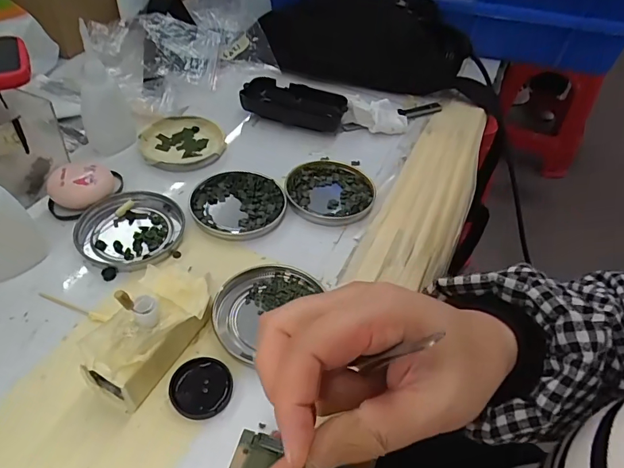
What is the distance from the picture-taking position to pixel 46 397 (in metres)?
0.25

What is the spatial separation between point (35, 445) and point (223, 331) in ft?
0.38

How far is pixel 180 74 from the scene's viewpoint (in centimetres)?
49.8

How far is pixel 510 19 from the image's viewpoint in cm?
59.6

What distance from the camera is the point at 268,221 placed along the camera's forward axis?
1.173ft

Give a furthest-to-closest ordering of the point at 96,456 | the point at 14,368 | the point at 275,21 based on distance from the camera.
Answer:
the point at 275,21
the point at 14,368
the point at 96,456

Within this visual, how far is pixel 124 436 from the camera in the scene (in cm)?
23.7

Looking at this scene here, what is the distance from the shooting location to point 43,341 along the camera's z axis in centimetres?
27.1

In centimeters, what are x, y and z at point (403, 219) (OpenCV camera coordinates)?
(7.7, -1.3, 37.2)

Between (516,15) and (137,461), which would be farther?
(516,15)

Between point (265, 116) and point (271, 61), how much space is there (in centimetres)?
11.2

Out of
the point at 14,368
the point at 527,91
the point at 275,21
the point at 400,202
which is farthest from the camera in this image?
the point at 527,91

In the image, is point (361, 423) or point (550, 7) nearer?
point (361, 423)

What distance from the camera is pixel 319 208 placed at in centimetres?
38.0

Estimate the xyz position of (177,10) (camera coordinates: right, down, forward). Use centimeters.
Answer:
(-17.9, -29.7, 58.3)

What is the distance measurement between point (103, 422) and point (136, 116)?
29.6cm

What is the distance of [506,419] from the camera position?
0.22 meters

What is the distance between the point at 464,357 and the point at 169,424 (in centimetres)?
16.4

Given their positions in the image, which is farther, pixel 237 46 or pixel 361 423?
pixel 237 46

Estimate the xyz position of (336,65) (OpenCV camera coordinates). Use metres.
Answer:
(0.034, -0.233, 0.609)

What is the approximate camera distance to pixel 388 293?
0.18m

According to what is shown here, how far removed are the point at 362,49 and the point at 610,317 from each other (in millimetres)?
422

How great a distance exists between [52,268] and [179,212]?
0.327ft
